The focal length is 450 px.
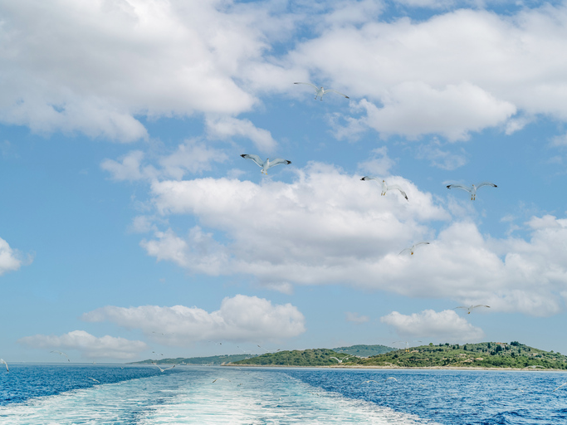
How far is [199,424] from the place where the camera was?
44.0 m

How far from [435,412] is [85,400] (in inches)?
2003

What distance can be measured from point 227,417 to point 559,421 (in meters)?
39.0

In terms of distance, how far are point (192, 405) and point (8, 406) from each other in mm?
24318

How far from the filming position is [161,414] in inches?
2005

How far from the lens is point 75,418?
48251 mm

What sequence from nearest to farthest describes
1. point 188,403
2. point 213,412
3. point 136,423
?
point 136,423 → point 213,412 → point 188,403

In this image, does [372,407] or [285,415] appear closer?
[285,415]

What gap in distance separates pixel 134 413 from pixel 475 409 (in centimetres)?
4467

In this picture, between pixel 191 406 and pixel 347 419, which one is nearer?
pixel 347 419

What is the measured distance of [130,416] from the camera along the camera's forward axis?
49.7 meters

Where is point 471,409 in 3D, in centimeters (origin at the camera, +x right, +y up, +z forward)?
(2589, -2711, 6152)

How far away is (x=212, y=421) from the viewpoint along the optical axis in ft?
151

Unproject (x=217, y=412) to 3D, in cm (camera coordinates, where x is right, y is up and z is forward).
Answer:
(-767, -2338, 5314)

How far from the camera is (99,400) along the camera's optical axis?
6832 cm

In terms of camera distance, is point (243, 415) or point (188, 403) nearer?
point (243, 415)

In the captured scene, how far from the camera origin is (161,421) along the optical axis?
46260 mm

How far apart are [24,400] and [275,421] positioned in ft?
149

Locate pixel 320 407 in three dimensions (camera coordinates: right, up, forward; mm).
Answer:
(4932, -26081, 60456)

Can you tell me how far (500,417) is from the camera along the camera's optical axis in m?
53.8

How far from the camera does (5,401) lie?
67.8m

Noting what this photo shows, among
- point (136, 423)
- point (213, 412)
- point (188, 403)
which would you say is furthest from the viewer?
point (188, 403)

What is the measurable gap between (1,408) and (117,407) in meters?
14.1
